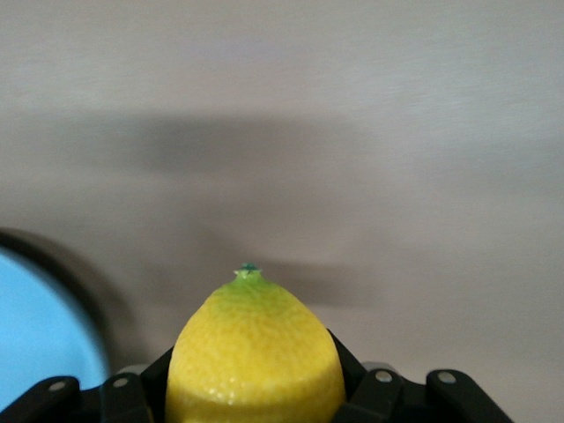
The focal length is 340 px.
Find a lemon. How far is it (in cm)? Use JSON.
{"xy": [256, 359], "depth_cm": 9.8}
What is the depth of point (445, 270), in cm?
21.3
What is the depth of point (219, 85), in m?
0.20
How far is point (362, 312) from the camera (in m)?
0.23
